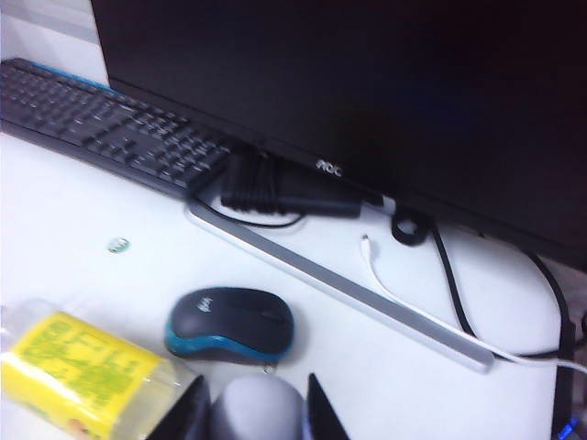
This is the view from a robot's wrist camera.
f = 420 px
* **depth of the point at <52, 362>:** 24 cm
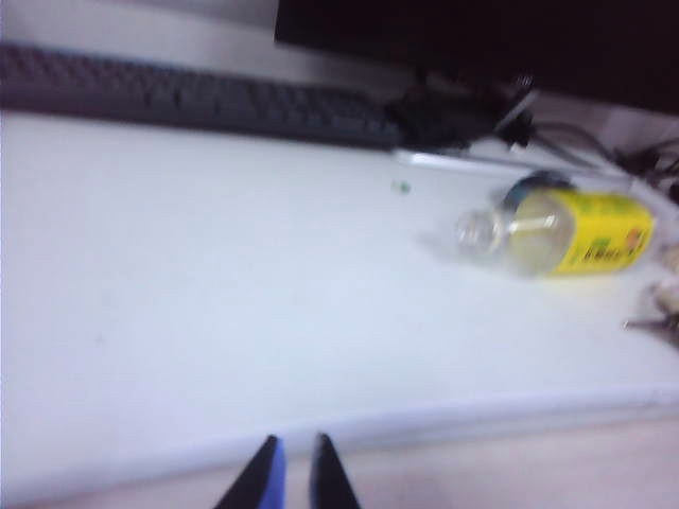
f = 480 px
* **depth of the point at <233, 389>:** 22 cm
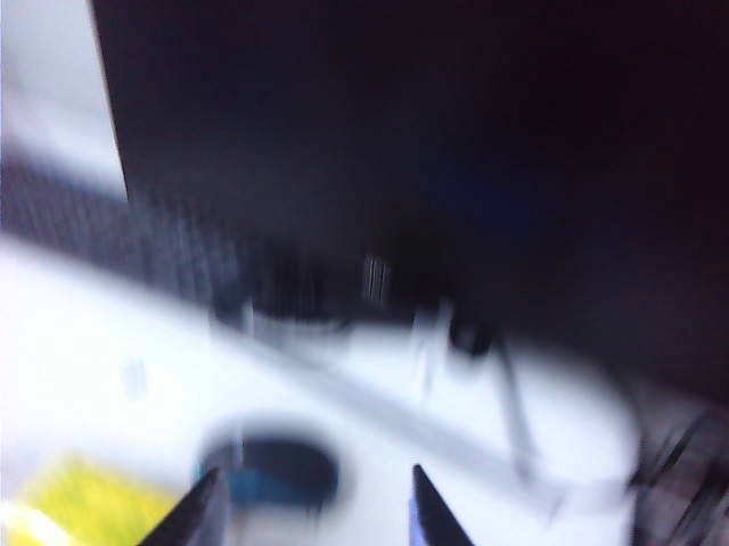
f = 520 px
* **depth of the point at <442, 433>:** 40 cm
